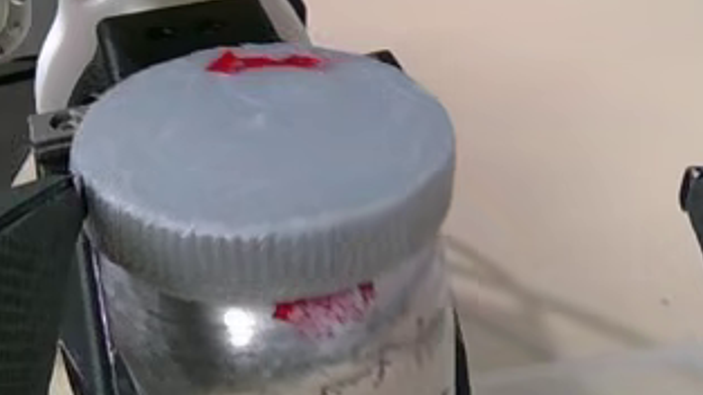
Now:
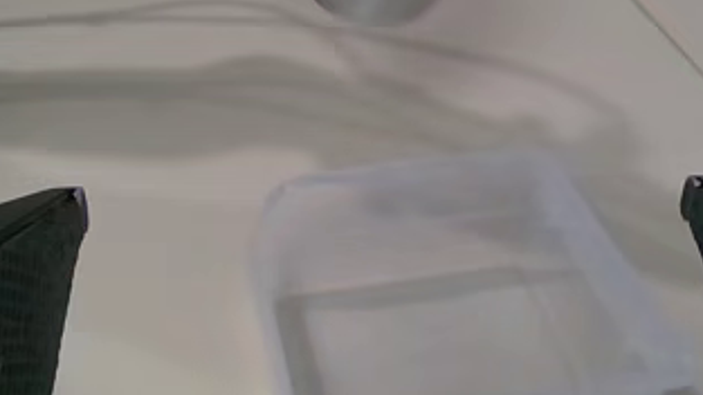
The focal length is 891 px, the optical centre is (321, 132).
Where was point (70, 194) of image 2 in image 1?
on the gripper
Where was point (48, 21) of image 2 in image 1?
hidden
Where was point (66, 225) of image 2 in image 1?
on the gripper
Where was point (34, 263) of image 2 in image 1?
on the gripper
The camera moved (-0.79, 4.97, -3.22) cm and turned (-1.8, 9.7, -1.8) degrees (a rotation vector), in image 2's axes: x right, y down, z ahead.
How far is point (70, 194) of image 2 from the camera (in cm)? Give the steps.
Match in image 1: it moves with the camera, so can't triangulate
Estimated depth: about 9.6 cm
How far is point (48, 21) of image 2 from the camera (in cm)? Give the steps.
Match in image 1: hidden, so can't triangulate
Estimated depth: about 46.3 cm
